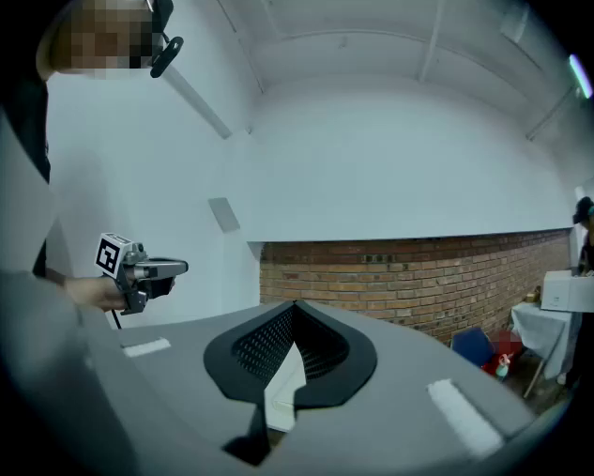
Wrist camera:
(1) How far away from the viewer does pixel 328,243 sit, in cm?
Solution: That's 90.1 cm.
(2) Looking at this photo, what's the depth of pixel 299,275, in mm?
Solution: It's roughly 917 mm from the lens.
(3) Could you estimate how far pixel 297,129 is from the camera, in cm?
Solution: 90.1 cm, roughly.
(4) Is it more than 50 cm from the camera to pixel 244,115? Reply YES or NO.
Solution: YES
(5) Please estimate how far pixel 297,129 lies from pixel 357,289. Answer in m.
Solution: Approximately 1.200 m.
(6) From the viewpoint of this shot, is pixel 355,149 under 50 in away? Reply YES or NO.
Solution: YES
